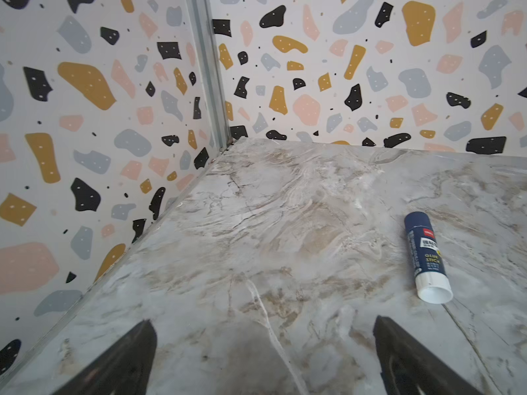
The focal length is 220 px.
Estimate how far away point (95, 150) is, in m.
0.29
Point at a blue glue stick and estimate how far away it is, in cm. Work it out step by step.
Pixel: (426, 256)
Edge pixels: (411, 212), (437, 303)
Size in pixels = √((437 - 411)² + (303 - 212)²) = 95 px
Real size ≈ 9.5 cm
Depth = focal length · real size / size in pixels = 220 · 9.5 / 95 = 22.0 cm
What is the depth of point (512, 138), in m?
0.39
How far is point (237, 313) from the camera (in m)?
0.21
